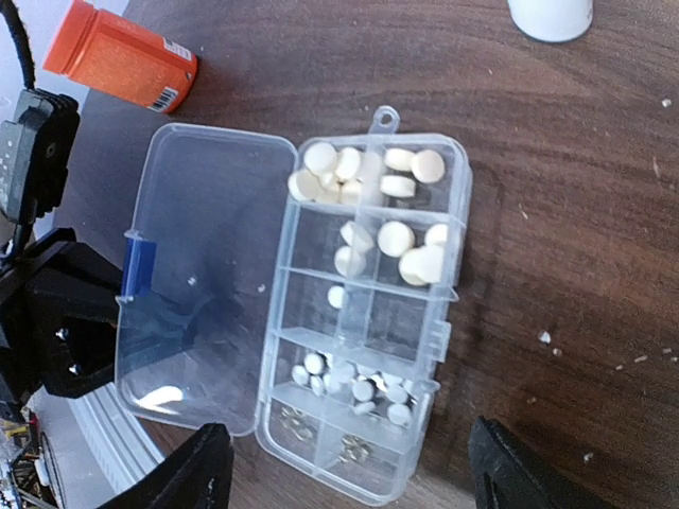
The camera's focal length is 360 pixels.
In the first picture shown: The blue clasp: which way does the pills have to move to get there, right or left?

left

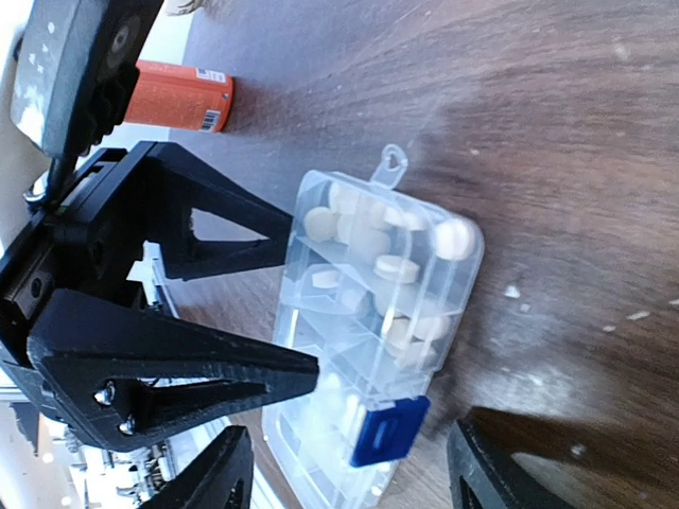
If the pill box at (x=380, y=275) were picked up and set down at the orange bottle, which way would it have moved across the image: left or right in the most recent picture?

left

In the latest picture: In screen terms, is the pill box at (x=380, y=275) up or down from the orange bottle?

down

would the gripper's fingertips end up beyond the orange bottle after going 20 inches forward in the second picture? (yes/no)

Yes

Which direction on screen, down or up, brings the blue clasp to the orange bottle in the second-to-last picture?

up

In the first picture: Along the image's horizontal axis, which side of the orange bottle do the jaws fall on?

right

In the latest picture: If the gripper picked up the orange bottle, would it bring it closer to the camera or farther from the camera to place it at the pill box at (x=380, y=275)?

closer

